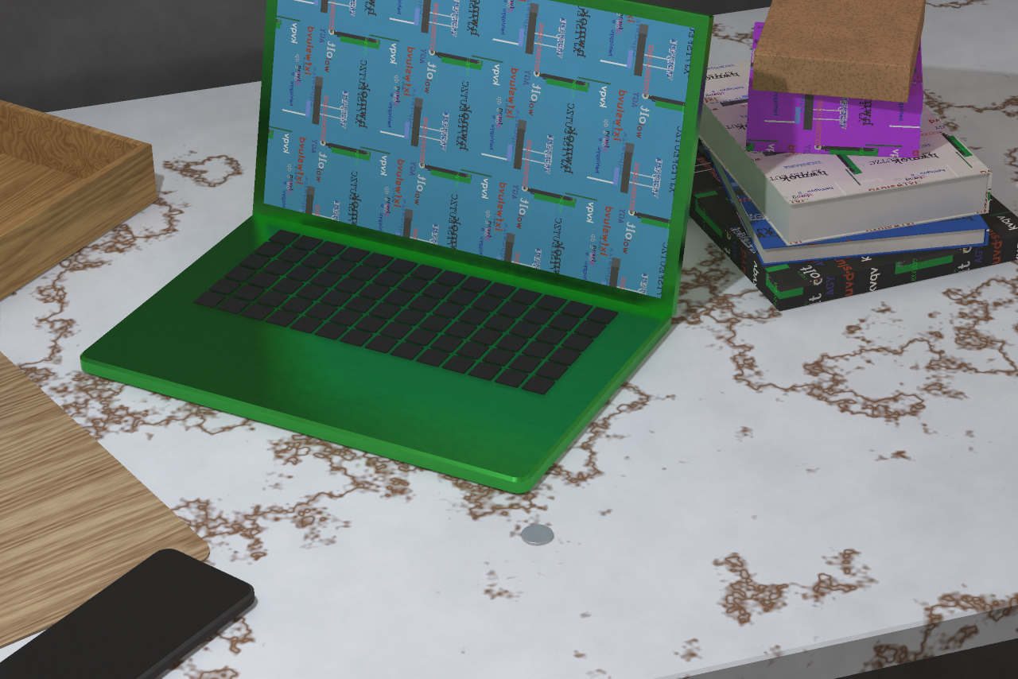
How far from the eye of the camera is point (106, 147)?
1769mm

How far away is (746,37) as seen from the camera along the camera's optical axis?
2004 millimetres

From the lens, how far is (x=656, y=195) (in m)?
1.588

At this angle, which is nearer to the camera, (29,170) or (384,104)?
(384,104)

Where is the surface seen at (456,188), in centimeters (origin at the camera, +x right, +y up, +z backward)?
(-3.6, 10.3, -165.4)

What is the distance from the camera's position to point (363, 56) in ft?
5.450

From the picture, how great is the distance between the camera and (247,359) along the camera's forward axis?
5.131ft

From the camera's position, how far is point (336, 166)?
169.3 cm

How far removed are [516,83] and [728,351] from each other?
0.227 meters

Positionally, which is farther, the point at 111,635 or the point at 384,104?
the point at 384,104

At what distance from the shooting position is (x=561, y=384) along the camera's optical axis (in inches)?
60.34

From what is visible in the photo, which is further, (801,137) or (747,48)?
(747,48)

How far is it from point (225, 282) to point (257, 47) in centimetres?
37.5

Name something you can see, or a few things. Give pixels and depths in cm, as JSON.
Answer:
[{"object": "box", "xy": [840, 48], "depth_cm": 164.6}, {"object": "laptop", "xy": [442, 230], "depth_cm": 166.7}]

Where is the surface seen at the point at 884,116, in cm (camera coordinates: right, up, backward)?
(25.7, 15.3, -165.6)

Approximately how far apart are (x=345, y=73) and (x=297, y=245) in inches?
4.89

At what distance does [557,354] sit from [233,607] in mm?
316

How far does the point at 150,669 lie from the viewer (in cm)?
130.1
